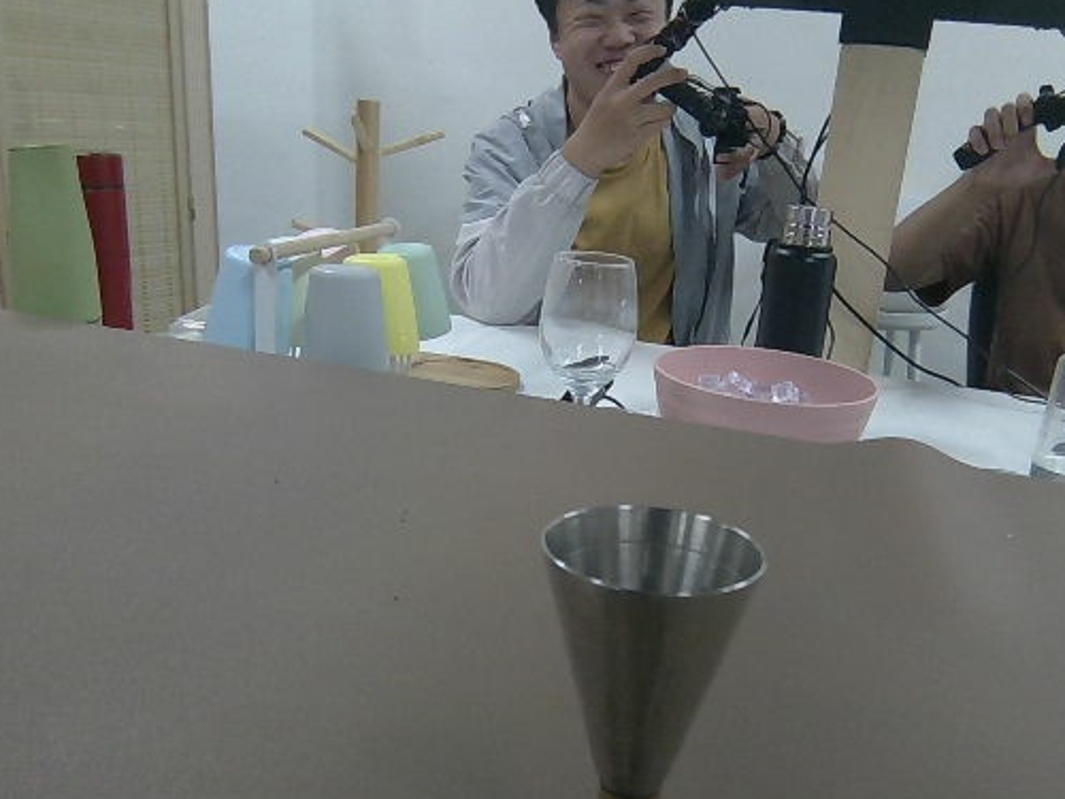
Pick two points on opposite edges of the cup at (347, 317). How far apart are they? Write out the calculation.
Real size ≈ 6.3 cm
Endpoints: (305, 317), (384, 317)
Size in pixels = 384 - 305 = 79 px
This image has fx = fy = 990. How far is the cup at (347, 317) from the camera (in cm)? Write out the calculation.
Depth = focal length · real size / size in pixels = 990 · 6.3 / 79 = 78.9 cm
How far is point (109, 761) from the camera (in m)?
0.304
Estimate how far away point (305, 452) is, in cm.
56.7
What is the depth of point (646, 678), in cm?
19.9
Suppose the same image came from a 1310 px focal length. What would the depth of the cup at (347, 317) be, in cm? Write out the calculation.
Depth = focal length · real size / size in pixels = 1310 · 6.3 / 79 = 104.5 cm
